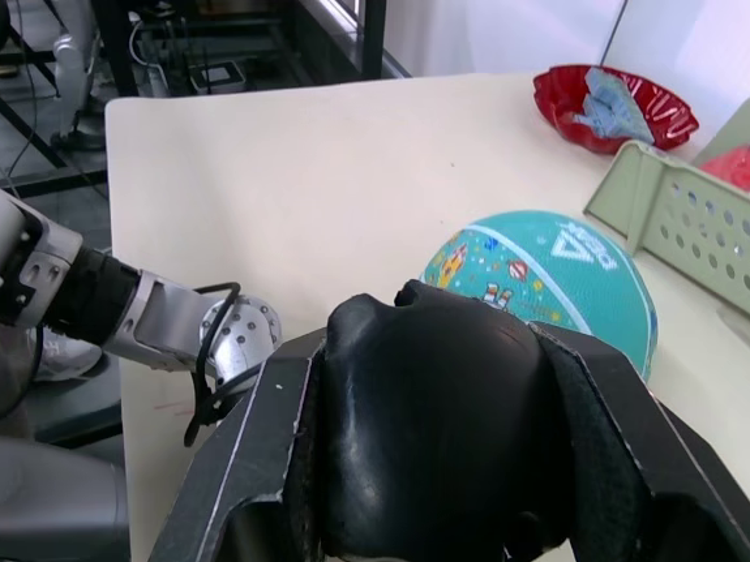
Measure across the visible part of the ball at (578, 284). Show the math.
Physical size ≈ 14.2 cm
Edges: (458, 232), (656, 319)
Apparent size = √((656 − 458)² + (319 − 232)²) = 216 px
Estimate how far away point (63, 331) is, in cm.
32.4
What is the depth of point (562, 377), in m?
0.077
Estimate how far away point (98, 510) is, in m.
0.484
